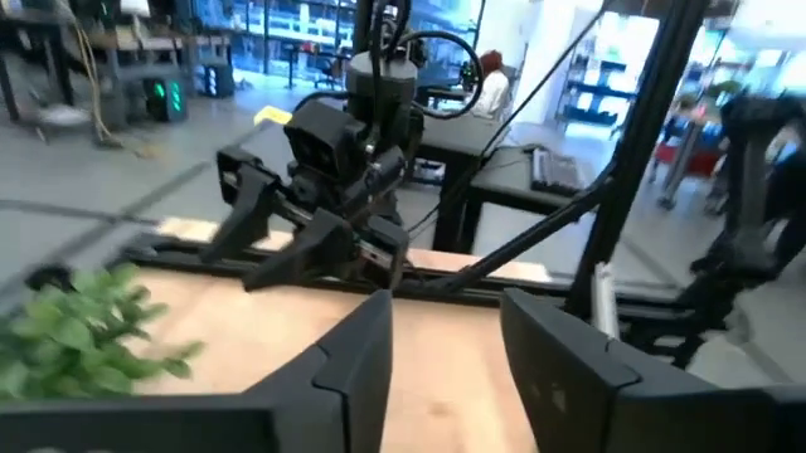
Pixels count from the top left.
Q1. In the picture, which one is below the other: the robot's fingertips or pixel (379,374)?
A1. Pixel (379,374).

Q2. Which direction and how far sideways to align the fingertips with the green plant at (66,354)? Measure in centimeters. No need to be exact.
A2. 26 cm to the left.

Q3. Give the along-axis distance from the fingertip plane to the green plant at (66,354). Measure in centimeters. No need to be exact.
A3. About 15 cm.

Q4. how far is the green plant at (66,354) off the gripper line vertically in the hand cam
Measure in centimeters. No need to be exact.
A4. 13 cm down.

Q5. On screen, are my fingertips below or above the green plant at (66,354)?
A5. Above.

